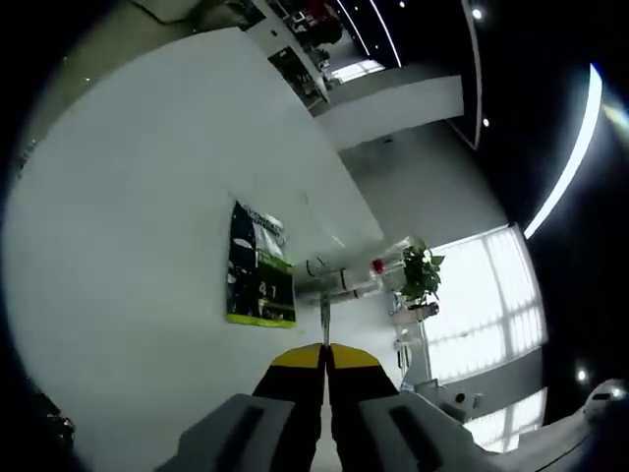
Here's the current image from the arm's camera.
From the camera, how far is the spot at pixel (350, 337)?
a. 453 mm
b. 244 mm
a.
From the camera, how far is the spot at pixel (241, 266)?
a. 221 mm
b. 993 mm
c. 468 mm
a.
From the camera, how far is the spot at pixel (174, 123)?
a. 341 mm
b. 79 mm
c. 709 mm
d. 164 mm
d.
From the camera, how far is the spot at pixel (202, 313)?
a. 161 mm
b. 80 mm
a.
